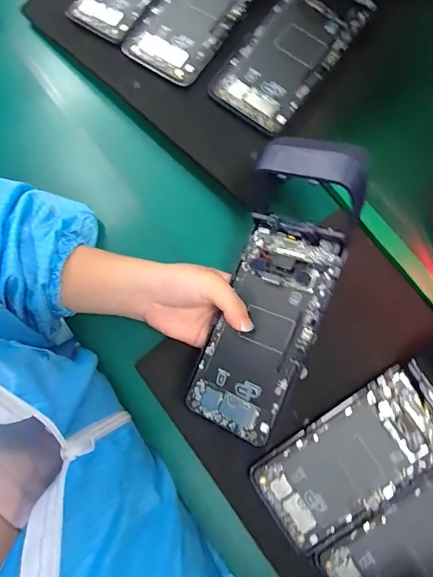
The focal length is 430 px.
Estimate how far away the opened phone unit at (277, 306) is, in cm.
31.9
